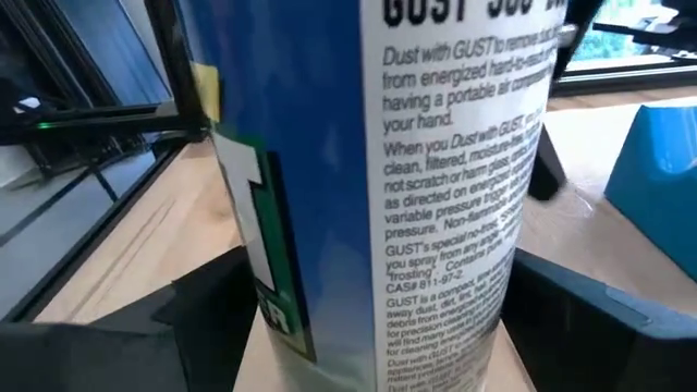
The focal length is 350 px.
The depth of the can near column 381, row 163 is 4.9 centimetres.
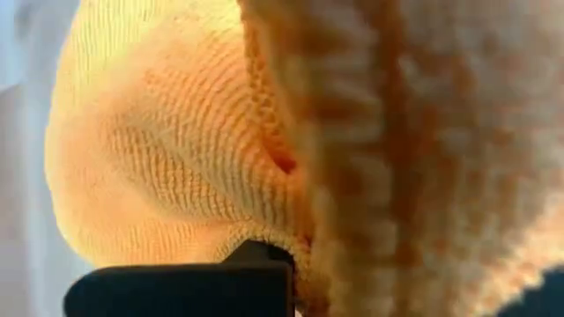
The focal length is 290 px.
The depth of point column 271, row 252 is 6.4 centimetres.
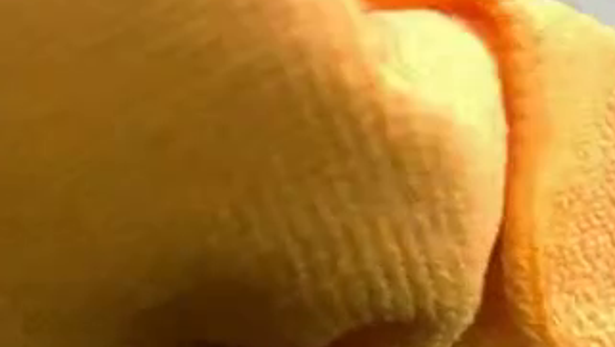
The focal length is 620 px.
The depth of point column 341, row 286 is 7.3 centimetres.
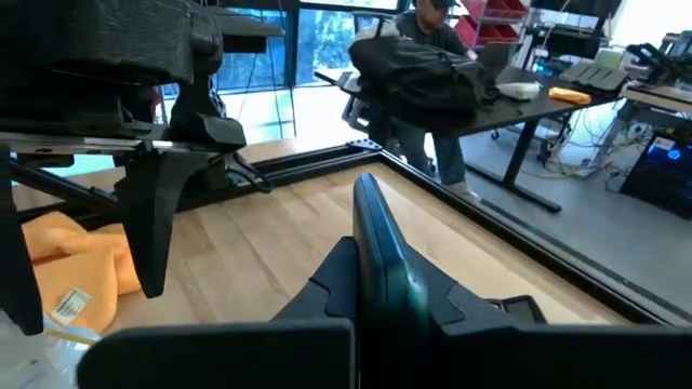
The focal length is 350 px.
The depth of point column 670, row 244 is 215.8 centimetres.
